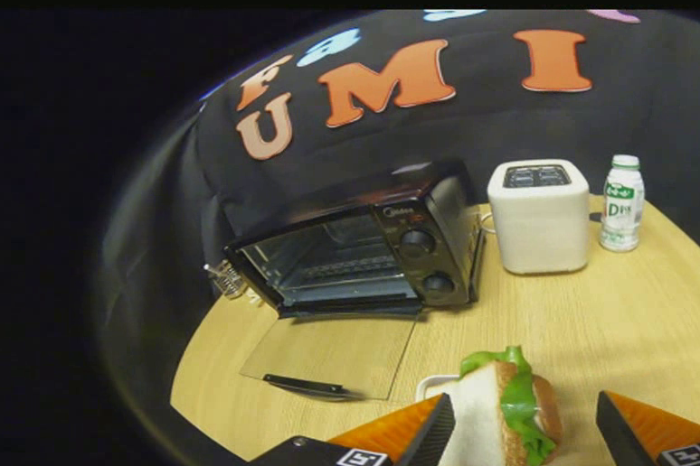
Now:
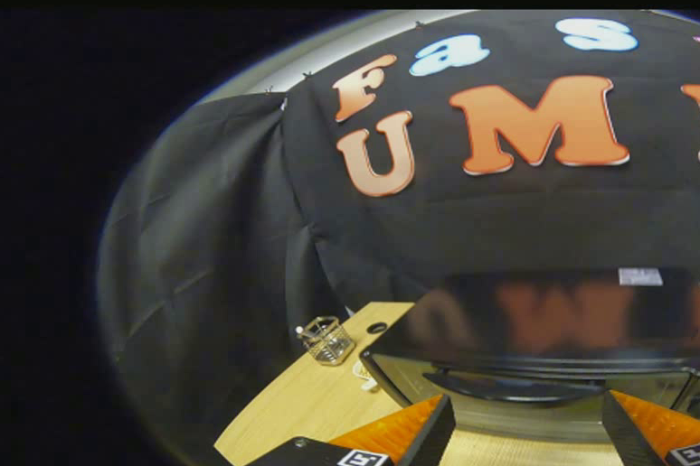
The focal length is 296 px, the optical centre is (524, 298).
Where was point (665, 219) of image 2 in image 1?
[495, 136]
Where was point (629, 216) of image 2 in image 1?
[461, 139]
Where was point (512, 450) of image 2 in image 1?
[336, 331]
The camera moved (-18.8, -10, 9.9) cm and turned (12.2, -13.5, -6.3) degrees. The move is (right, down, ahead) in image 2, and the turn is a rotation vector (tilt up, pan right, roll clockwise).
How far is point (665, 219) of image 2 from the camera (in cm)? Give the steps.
In image 1: (495, 136)
Lens distortion: too large to triangulate
Depth by eye ≈ 58.9 cm
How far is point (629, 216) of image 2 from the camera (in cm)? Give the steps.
In image 1: (461, 139)
Lens distortion: too large to triangulate
Depth by eye ≈ 61.1 cm
